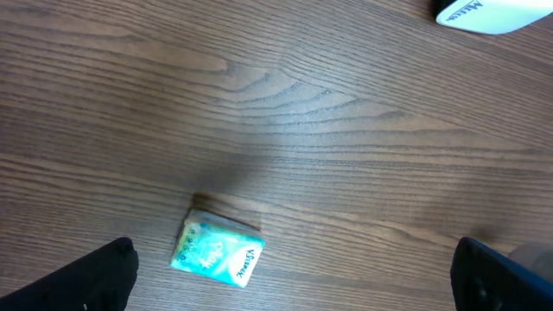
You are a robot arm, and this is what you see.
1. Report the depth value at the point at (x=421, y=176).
30.7 cm
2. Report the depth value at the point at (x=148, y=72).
24.5 cm
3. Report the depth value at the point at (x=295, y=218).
28.9 cm
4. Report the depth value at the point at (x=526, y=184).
33.4 cm
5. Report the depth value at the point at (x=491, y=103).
30.8 cm
